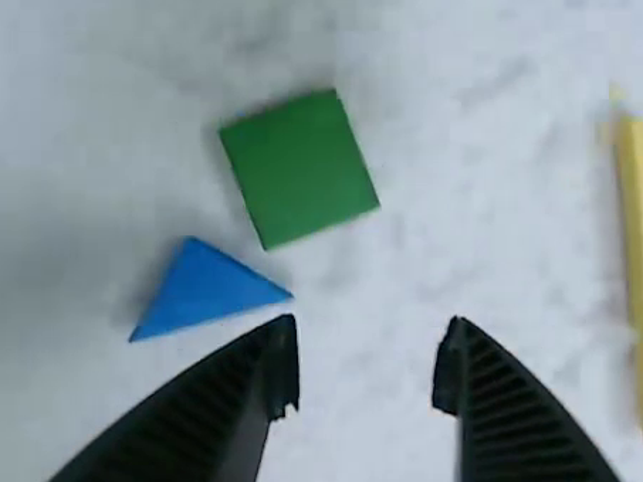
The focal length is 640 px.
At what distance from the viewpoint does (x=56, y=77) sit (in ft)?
0.602

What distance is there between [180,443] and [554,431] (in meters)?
0.054

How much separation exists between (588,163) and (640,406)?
0.259ft

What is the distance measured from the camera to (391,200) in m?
0.195

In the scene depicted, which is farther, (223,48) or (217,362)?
(223,48)

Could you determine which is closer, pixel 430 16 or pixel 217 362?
pixel 217 362

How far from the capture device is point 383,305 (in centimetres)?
19.8

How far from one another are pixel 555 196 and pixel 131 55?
0.440 feet

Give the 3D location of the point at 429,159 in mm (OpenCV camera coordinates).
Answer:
(33, -25, 195)

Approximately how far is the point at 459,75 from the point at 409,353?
86mm

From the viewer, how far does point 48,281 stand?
186mm

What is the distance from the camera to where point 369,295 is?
0.197 m

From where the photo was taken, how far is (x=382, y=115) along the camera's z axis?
7.59 inches

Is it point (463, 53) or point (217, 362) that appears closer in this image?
point (217, 362)

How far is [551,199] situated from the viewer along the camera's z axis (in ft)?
0.657

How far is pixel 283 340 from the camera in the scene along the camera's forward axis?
116 millimetres

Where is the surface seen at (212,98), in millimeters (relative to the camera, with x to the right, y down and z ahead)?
(-32, -42, 187)

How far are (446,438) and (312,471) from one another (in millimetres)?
42

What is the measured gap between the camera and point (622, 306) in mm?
206

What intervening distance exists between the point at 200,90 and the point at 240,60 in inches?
0.58

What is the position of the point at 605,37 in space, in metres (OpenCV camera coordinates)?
(0.087, -0.062, 0.199)
